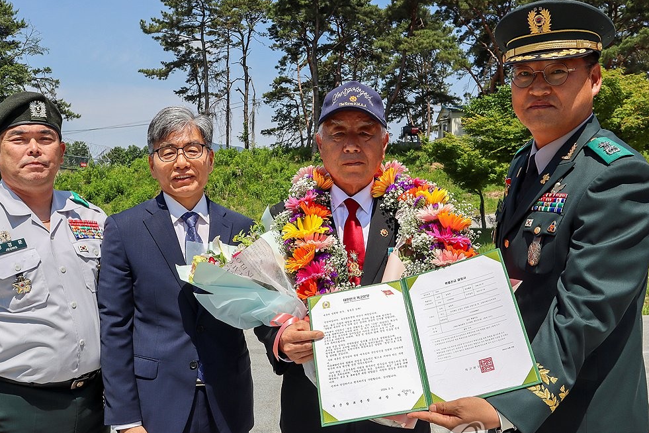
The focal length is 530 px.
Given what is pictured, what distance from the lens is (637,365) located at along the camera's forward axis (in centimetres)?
198

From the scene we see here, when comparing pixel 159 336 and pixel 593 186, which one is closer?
pixel 593 186

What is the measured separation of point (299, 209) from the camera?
246 centimetres

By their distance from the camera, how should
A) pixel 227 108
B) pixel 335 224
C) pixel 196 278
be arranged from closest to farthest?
pixel 196 278 → pixel 335 224 → pixel 227 108

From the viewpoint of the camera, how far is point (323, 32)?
31172mm

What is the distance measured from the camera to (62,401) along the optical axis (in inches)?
92.9

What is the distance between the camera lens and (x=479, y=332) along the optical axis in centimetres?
175

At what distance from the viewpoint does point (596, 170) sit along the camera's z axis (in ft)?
6.26

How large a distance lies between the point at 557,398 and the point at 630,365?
42 cm

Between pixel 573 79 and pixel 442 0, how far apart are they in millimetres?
30131

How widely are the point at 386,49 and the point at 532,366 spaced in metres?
29.9

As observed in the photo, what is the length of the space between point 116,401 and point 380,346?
47.0 inches

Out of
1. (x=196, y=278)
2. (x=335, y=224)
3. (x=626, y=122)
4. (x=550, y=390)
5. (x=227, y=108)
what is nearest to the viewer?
(x=550, y=390)

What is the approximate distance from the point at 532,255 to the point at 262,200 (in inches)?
797

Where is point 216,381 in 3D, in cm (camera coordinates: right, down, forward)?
(-49, 74, 237)

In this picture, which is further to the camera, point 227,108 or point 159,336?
point 227,108

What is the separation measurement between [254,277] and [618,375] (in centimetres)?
139

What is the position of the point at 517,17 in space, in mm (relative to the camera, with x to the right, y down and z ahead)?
(761, -786, 2148)

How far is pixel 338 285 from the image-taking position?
2.26 m

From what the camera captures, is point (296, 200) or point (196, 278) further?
point (296, 200)

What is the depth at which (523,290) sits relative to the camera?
2.06 meters

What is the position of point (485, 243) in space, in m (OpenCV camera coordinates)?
(4.63, 0.77, 15.55)

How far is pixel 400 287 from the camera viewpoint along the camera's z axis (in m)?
1.92
